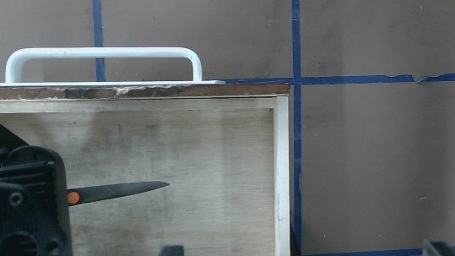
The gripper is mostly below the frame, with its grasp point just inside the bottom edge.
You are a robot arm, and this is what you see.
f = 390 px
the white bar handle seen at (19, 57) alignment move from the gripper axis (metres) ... left by 0.226 and up by 0.083
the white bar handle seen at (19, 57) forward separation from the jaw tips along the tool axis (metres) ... 0.176
